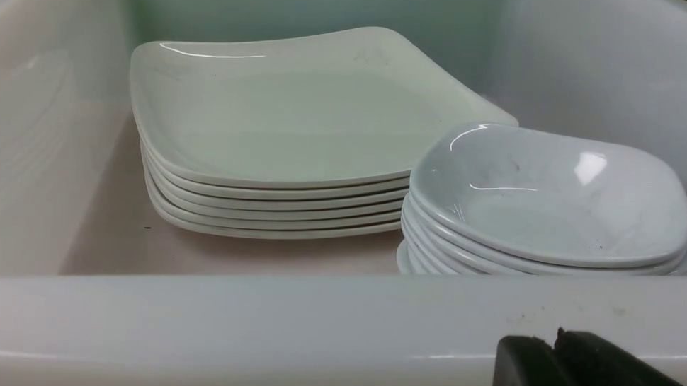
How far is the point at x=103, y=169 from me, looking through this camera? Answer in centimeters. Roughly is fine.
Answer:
Approximately 46 centimeters.
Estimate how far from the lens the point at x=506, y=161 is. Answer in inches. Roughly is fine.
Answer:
Roughly 14 inches.
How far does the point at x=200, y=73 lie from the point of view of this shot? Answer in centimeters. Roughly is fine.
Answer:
The camera is 52 centimeters from the point at x=200, y=73.
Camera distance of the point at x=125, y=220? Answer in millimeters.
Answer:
That's 413 millimeters.
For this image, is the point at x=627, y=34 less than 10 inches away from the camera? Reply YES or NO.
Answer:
NO.
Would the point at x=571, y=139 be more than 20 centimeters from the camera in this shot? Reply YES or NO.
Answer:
YES.
